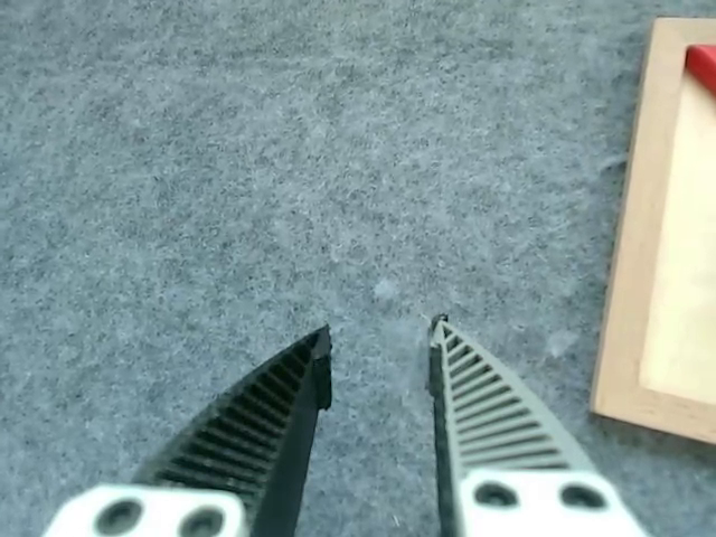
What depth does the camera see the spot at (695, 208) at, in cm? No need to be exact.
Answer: Depth: 14 cm.
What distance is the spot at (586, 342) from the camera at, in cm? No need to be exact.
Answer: 14 cm or so.
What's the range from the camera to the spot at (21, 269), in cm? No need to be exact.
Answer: It's about 21 cm away.
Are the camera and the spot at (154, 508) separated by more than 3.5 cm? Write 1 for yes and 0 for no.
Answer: 1
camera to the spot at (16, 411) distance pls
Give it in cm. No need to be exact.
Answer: 19 cm from the camera.
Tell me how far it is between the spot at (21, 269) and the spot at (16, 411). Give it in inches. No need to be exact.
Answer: Estimated: 2 in.
